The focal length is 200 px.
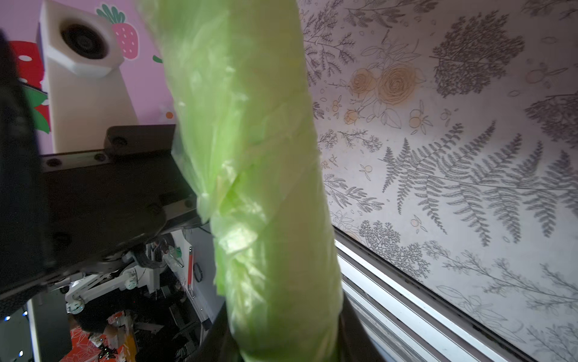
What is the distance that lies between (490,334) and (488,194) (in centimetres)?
12.2

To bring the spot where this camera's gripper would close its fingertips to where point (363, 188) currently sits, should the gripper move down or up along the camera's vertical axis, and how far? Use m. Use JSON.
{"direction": "up", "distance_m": 0.037}

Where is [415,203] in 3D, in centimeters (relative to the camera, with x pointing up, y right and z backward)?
(-2.7, 14.1, -21.9)

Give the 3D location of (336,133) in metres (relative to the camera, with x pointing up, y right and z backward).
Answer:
(0.056, 0.070, -0.278)

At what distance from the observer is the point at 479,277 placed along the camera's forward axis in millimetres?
189

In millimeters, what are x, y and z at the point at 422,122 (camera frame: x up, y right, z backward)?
(53, 141, -208)

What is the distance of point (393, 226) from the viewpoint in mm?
237

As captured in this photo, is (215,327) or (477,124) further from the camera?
(477,124)

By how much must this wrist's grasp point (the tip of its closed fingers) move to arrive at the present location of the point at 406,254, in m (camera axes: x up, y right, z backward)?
(-0.031, 0.138, -0.135)

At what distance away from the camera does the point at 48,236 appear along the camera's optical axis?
85mm

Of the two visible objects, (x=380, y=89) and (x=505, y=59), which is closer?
(x=505, y=59)

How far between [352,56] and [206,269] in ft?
2.145

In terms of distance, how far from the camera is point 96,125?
11.7cm

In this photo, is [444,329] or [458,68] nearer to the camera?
[458,68]

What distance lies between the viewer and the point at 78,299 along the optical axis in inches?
36.02

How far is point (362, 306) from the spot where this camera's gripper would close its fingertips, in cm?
23.5

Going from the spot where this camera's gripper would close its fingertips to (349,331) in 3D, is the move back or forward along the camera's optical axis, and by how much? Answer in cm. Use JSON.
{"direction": "back", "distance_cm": 2.7}

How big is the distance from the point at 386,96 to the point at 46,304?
1059 millimetres

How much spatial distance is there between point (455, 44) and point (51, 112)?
0.302 metres

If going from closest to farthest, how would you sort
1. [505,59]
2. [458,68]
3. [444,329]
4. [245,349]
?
[245,349], [505,59], [458,68], [444,329]

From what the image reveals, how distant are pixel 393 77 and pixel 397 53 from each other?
0.072 feet

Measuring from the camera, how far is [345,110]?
0.869 feet

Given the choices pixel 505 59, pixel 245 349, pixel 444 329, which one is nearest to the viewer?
pixel 245 349

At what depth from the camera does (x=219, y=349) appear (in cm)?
6.7

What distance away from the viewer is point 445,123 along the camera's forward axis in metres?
0.195

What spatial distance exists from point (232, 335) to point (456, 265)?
0.761ft

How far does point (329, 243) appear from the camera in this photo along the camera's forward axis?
67 mm
